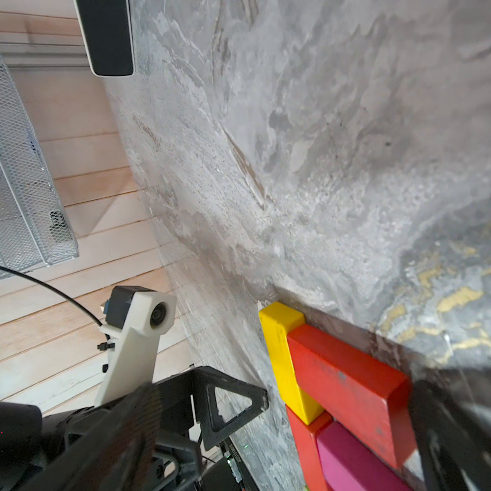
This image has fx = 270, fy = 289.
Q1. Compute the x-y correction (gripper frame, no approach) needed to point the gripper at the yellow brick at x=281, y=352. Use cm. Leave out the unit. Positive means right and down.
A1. (-0.4, 3.2)

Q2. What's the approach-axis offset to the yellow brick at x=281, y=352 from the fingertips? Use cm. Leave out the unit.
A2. 4.9

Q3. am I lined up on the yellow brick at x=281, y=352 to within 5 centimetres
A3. yes

